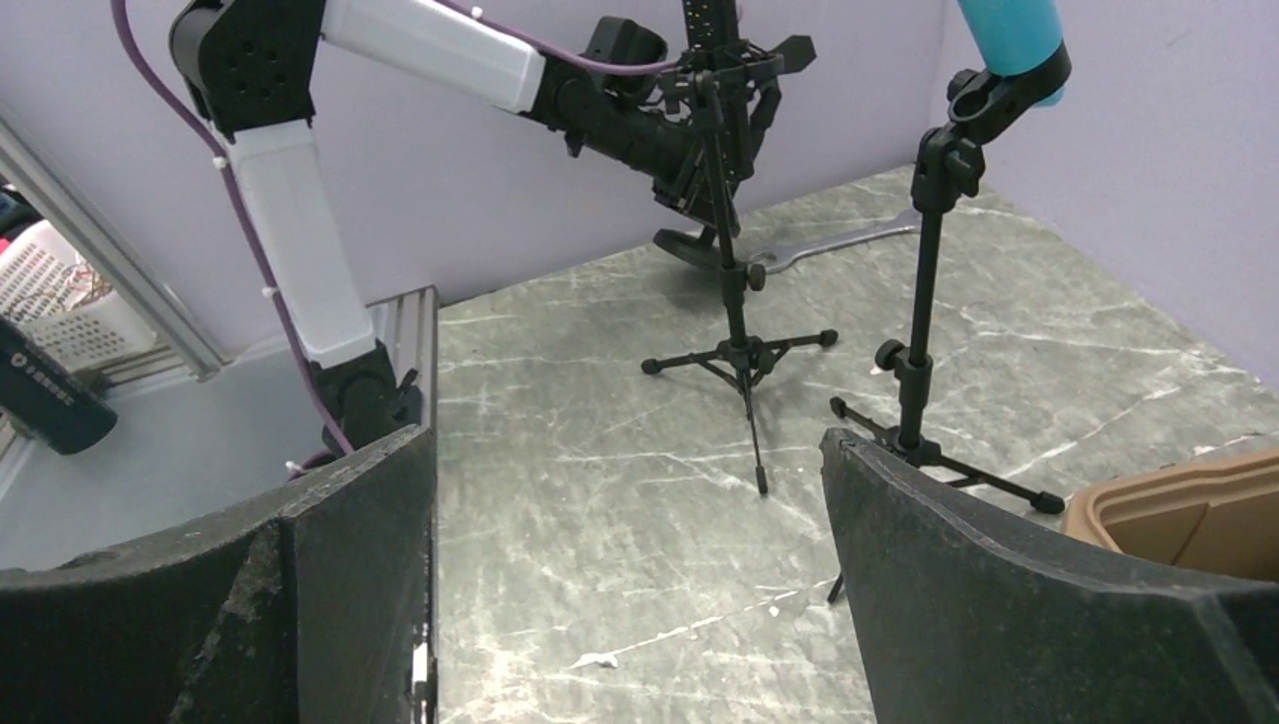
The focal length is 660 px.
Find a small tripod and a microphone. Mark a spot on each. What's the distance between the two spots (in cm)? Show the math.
Small tripod: pixel (993, 98), depth ≈ 30.1 cm
Microphone: pixel (1023, 41), depth ≈ 28.2 cm
Gap across the image ≈ 1.8 cm
Depth gap = 30.1 − 28.2 = 1.9 cm
Total distance = √(gap across the image² + depth gap²) = √(1.8² + 1.9²) = 2.6 cm
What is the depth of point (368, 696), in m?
0.114
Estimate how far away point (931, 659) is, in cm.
9.0
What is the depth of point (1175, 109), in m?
0.550
